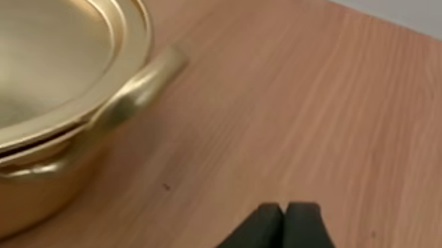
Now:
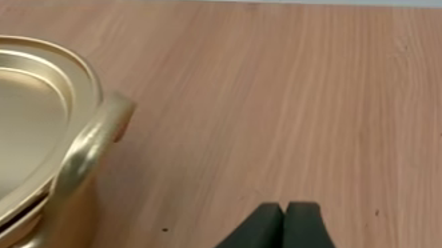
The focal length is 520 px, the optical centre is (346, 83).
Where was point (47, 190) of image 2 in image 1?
[85, 120]
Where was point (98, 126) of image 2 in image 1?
[152, 73]
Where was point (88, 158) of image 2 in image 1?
[137, 102]
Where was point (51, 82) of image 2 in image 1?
[105, 13]
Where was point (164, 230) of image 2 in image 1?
[166, 187]
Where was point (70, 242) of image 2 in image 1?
[79, 173]
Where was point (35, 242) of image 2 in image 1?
[57, 165]
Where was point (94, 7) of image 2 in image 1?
out of view
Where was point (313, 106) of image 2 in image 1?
[335, 109]
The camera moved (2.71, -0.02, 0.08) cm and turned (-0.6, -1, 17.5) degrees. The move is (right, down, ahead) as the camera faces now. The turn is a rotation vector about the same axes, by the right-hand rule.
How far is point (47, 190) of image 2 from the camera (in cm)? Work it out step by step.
In image 1: (85, 120)
Lens distortion: small
Corrected for the turn = (85, 120) rotated by (0.6, 1, -17.5) degrees = (119, 189)
Shift in x = 119 − 47 = 72 px
Pixels from centre = 119 − 346 = -227 px
Depth = (focal length × move right − pixels from centre × move ahead) / shift = (520 × 2.71 − (-227) × 0.08) / 72 = (1409.2 − (-18.16)) / 72 = 1427.36 / 72 = 19.8 cm
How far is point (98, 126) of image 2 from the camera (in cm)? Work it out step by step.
In image 1: (152, 73)
Lens distortion: small
Corrected for the turn = (152, 73) rotated by (0.6, 1, -17.5) degrees = (167, 125)
Shift in x = 167 − 98 = 69 px
Pixels from centre = 167 − 346 = -179 px
Depth = (focal length × move right − pixels from centre × move ahead) / shift = (520 × 2.71 − (-179) × 0.08) / 69 = (1409.2 − (-14.32)) / 69 = 1423.52 / 69 = 20.6 cm
